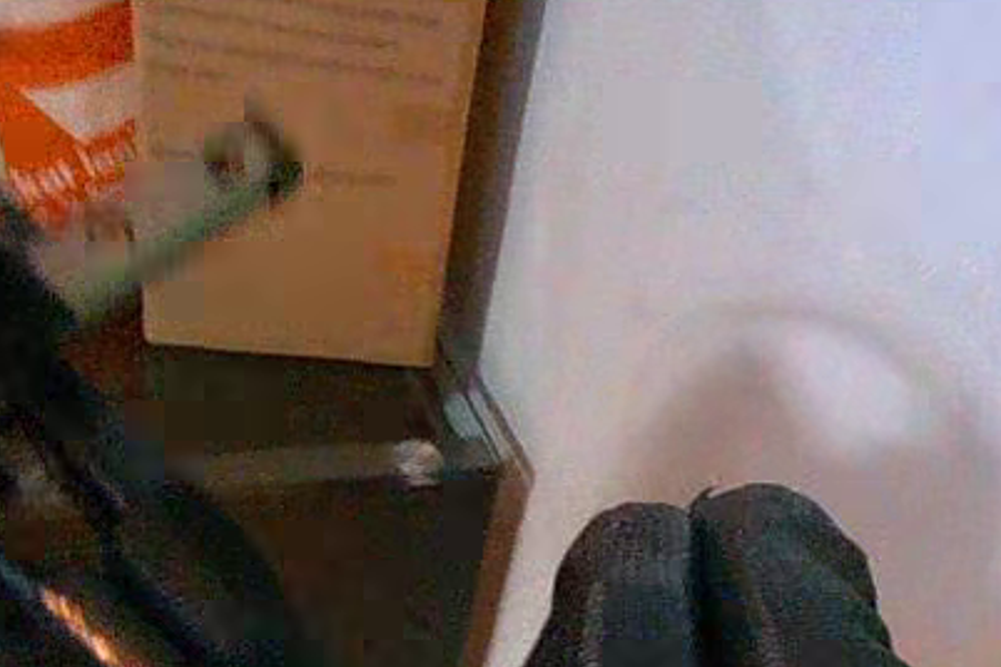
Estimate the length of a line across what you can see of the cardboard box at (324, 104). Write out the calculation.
Actual span: about 17.0 cm
Endpoints: (143, 104), (466, 104)
Span in pixels = 466 - 143 = 323 px
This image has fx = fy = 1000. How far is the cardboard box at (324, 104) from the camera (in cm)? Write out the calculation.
Depth = focal length * actual span / span in pixels = 1000 * 17.0 / 323 = 52.6 cm
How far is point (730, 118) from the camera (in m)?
0.41
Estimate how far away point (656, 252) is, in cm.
46.5
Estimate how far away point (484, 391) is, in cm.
65.0
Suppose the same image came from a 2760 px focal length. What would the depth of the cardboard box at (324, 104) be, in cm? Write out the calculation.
Depth = focal length * actual span / span in pixels = 2760 * 17.0 / 323 = 145.3 cm
